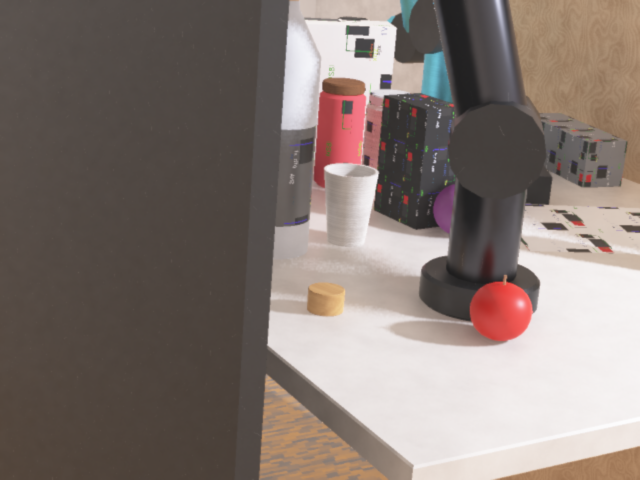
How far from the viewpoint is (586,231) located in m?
1.64

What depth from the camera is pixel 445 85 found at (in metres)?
2.00

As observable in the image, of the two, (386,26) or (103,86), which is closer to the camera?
(103,86)

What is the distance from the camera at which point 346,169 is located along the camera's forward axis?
1530 mm

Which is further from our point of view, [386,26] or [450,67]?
[386,26]

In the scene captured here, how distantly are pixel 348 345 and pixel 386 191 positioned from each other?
46.1 cm

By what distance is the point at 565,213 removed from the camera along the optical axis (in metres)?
1.72

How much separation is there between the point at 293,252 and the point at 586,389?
1.402 feet

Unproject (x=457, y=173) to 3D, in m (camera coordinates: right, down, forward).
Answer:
(0.140, -0.068, 1.258)

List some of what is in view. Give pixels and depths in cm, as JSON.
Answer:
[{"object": "box", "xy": [582, 152], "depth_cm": 185.6}]

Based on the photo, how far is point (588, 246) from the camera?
5.179 feet

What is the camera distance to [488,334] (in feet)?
4.05

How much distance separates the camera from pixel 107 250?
108.0 centimetres

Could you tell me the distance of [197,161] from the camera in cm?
89.3

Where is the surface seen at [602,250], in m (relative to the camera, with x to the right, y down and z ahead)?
(0.358, 0.013, 1.567)

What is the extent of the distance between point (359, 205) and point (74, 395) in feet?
1.47

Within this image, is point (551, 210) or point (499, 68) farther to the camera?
point (551, 210)

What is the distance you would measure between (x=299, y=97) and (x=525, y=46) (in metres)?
0.90
